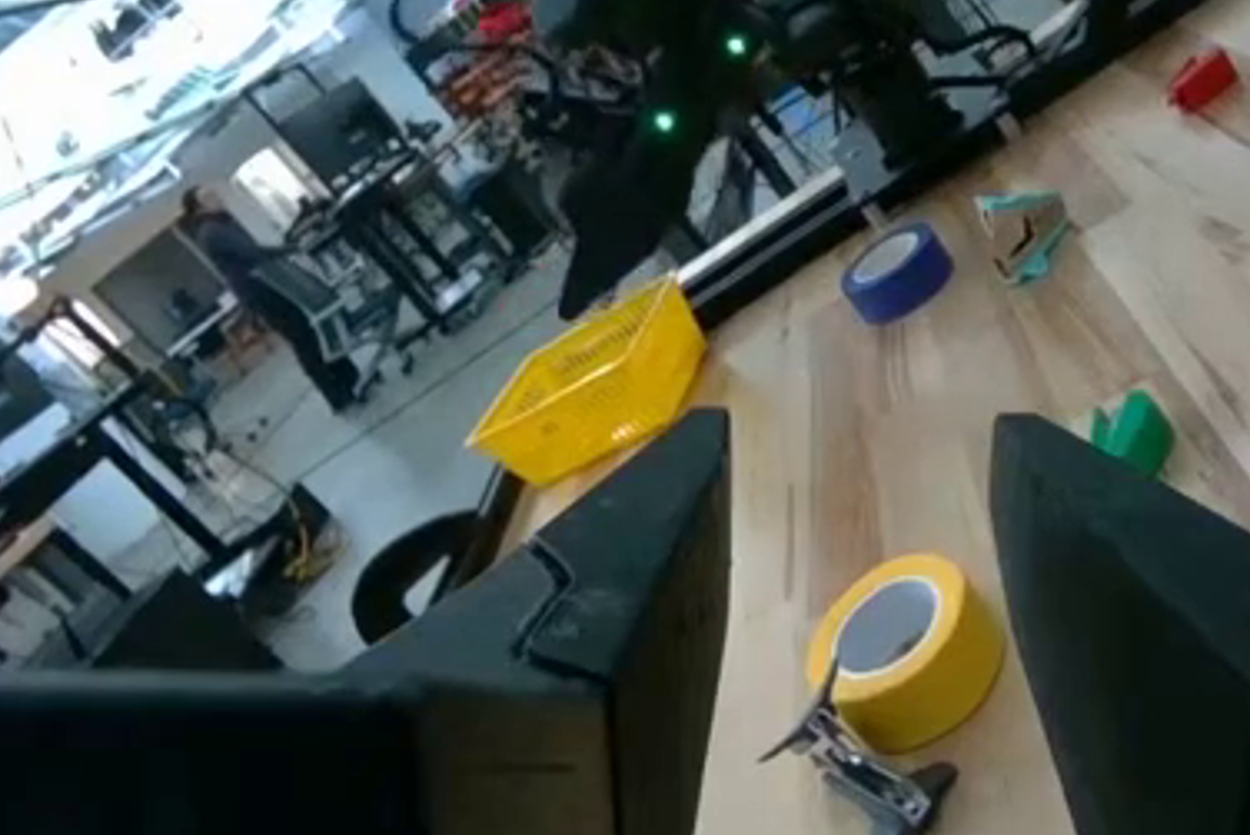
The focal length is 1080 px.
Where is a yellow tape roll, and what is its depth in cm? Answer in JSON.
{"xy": [909, 630], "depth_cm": 35.0}
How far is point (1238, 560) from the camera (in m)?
0.072
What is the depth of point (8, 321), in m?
3.835
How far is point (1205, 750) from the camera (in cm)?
6.6
